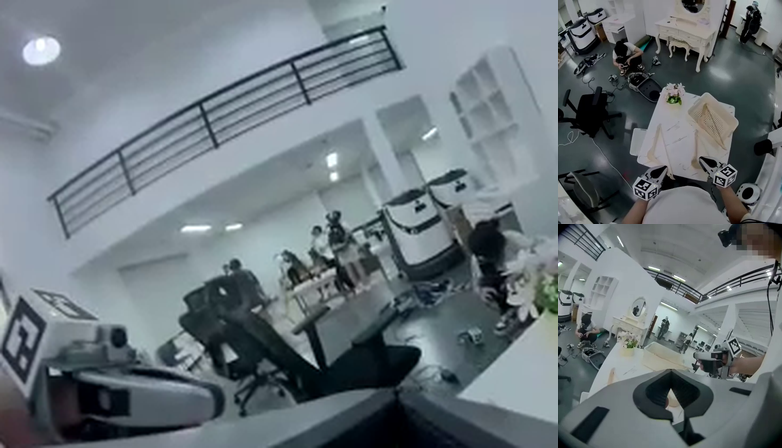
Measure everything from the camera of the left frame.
If you measured straight from the point at (467, 283) to the point at (288, 357) with a ruler, what would you get?
Answer: Approx. 2.39 meters
Give an estimate of the distance between the point at (294, 3) and the point at (510, 214).
Answer: Approx. 4.89 meters
what is distance of the point at (320, 5) to the camera
Answer: Approx. 5.45 meters
Need to know the nearer one: the point at (467, 283) or the point at (294, 3).
Answer: The point at (467, 283)
What's the z-distance of the point at (442, 280) from the camera?
Answer: Approx. 3.11 meters
What's the depth to the point at (177, 133)?
Answer: Approx. 5.17 meters
The point at (177, 133) from the point at (320, 5), distance?
Answer: Approx. 3.45 meters
